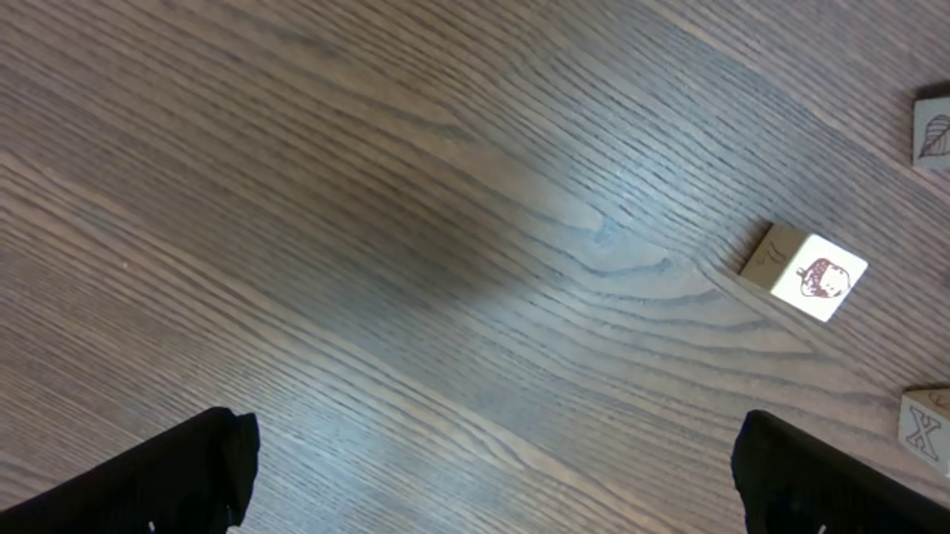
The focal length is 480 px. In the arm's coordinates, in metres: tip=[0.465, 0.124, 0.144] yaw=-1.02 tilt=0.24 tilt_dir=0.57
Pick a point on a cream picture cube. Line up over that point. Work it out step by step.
Cream picture cube: at (925, 402)
Where the gripper would land: (476, 273)
Gap right in the picture ≈ 0.225 m
Gap up in the picture ≈ -0.061 m
Picture right, in the arm's axes = (cos(yaw), sin(yaw)) = (cos(-1.02), sin(-1.02)) = (0.523, -0.852)
Picture up, in the arm's axes = (-sin(yaw), cos(yaw)) = (0.852, 0.523)
Move = gap right * picture right + gap up * picture up = 0.225 * (0.523, -0.852) + (-0.061) * (0.852, 0.523) = (0.066, -0.224) m
Goal = tip + move = (0.465, 0.124) + (0.066, -0.224) = (0.531, -0.100) m
Distance to move = sqrt(0.066^2 + (-0.224)^2) = 0.234 m
Already lined up (within 0.02 m)? 0.234 >= 0.02, so no
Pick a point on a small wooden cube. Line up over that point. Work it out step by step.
Small wooden cube: at (803, 267)
Where the gripper would land: (476, 273)
Gap right in the picture ≈ 0.141 m
Gap up in the picture ≈ 0.011 m
Picture right, in the arm's axes = (cos(yaw), sin(yaw)) = (cos(-1.02), sin(-1.02)) = (0.523, -0.852)
Picture up, in the arm's axes = (-sin(yaw), cos(yaw)) = (0.852, 0.523)
Move = gap right * picture right + gap up * picture up = 0.141 * (0.523, -0.852) + 0.011 * (0.852, 0.523) = (0.083, -0.114) m
Goal = tip + move = (0.465, 0.124) + (0.083, -0.114) = (0.548, 0.010) m
Distance to move = sqrt(0.083^2 + (-0.114)^2) = 0.141 m
Already lined up (within 0.02 m)? 0.141 >= 0.02, so no
